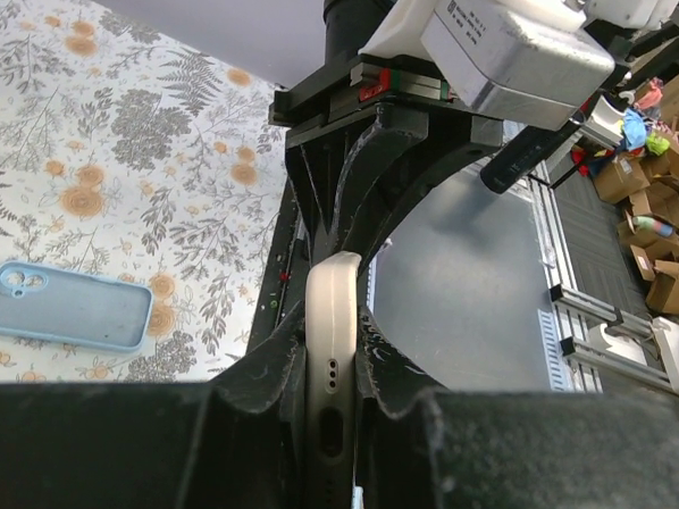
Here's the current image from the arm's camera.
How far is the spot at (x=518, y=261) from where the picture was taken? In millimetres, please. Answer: 845
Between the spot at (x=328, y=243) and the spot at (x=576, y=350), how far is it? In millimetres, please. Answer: 686
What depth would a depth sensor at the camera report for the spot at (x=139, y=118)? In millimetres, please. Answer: 623
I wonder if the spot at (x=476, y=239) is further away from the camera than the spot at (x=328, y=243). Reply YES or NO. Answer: YES
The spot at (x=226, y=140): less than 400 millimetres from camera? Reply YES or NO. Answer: NO
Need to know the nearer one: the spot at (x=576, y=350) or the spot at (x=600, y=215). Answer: spot at (x=576, y=350)
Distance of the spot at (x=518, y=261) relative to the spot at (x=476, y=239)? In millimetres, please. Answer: 99
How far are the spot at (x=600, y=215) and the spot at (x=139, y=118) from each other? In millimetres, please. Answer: 3020
